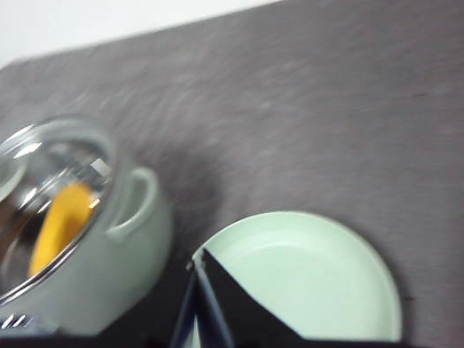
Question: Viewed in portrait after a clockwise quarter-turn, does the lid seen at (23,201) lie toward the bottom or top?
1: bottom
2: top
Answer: 2: top

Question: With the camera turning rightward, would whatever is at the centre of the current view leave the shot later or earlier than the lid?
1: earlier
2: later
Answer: 2: later

